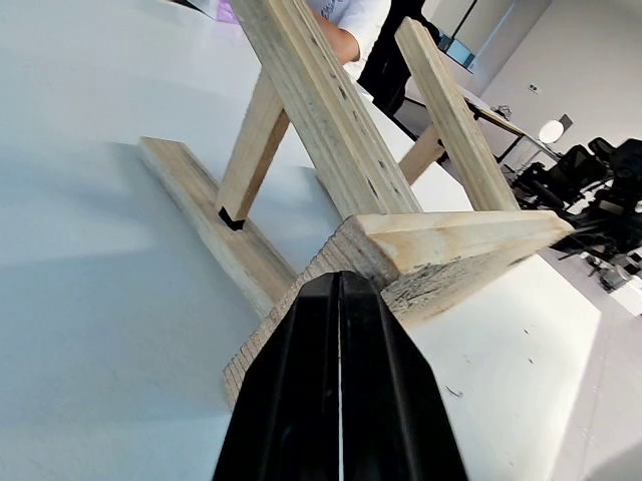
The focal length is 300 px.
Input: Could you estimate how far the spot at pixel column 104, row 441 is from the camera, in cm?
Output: 12.3 cm
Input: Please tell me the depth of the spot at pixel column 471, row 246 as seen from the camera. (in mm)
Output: 124 mm
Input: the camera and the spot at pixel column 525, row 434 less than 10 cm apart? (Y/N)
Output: N
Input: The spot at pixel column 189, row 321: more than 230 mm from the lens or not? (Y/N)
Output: N
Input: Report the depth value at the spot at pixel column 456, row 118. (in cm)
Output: 24.8 cm
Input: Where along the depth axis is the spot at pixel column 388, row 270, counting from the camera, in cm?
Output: 9.0 cm
